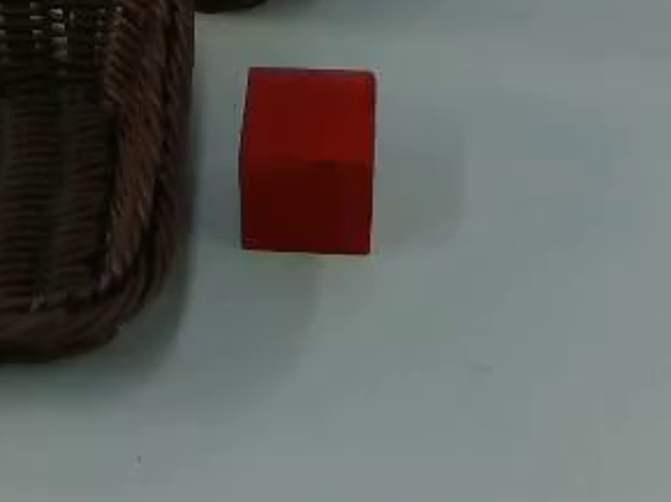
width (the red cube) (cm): 4.6
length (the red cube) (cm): 6.6
